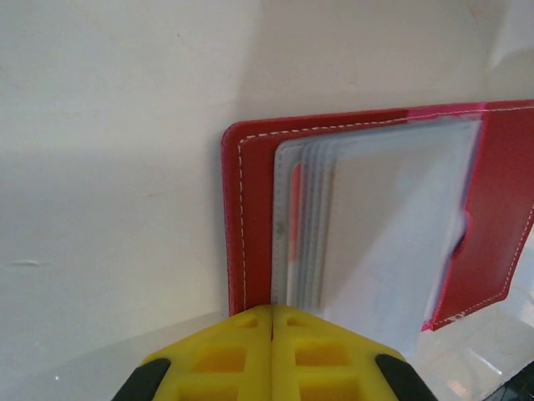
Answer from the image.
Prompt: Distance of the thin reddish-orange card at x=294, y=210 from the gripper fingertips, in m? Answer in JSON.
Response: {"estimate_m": 0.035}

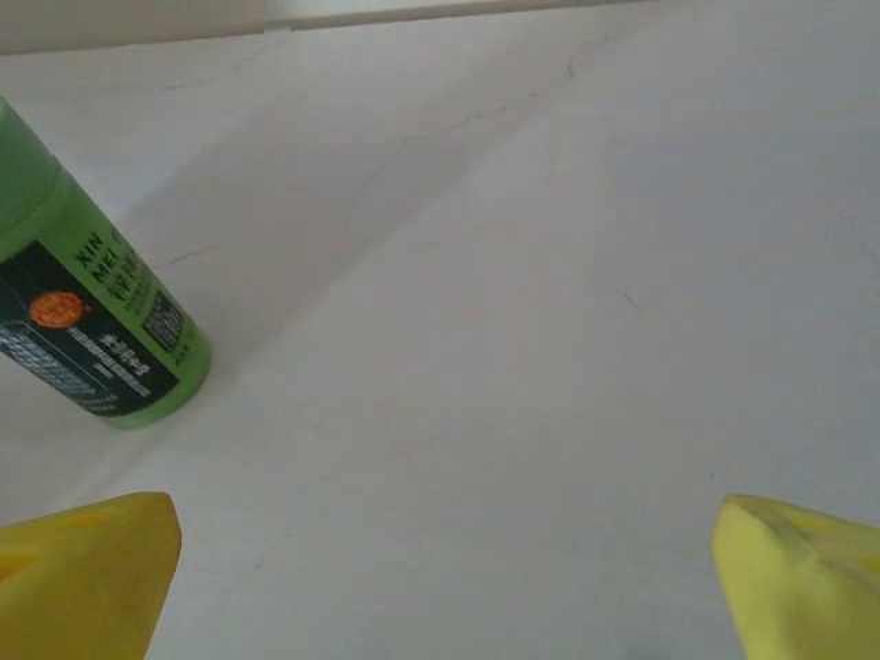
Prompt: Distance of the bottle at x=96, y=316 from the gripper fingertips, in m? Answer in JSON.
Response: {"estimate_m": 0.132}

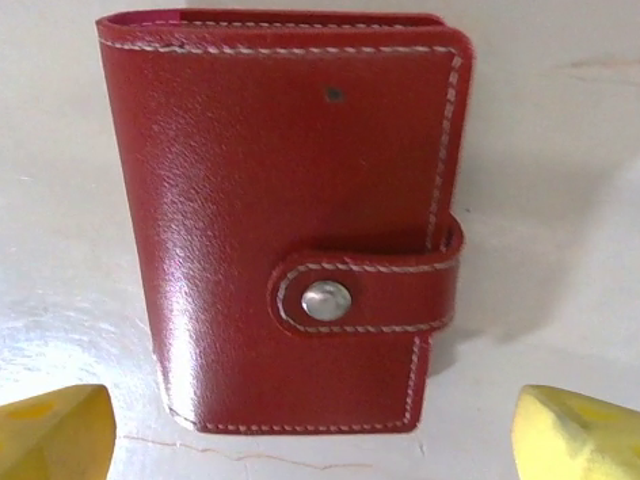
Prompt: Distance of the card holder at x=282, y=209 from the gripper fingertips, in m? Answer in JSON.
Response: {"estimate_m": 0.038}

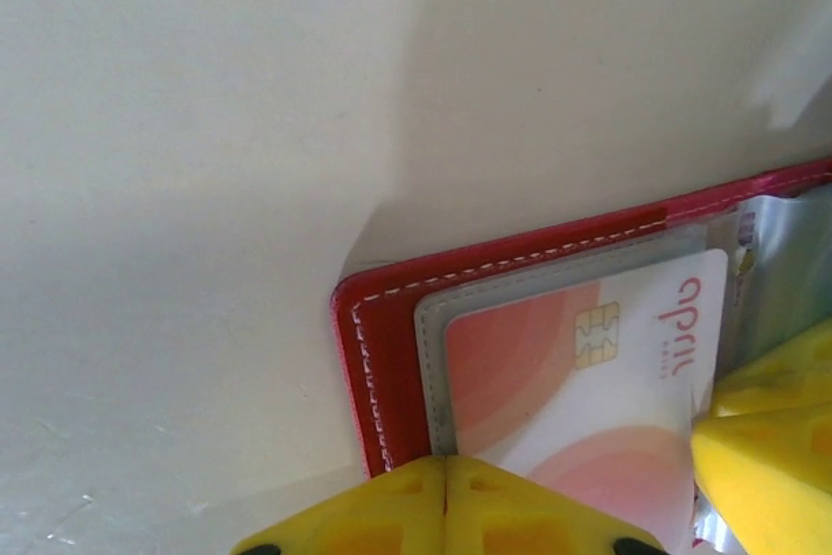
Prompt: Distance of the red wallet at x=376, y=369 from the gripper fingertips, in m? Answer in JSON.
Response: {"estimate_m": 0.028}

